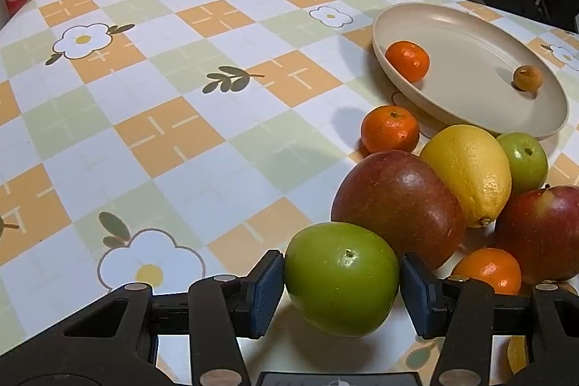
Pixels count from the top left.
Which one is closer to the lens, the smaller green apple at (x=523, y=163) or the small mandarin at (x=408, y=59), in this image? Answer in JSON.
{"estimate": "smaller green apple"}
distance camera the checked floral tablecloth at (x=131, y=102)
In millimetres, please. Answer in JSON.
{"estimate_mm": 258}
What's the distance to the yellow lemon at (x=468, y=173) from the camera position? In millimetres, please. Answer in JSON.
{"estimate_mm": 218}
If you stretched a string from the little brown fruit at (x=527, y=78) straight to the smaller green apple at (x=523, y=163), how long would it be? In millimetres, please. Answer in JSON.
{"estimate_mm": 151}
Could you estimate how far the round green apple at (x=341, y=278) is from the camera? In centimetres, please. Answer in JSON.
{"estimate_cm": 13.5}
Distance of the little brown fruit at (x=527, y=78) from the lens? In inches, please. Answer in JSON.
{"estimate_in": 14.1}
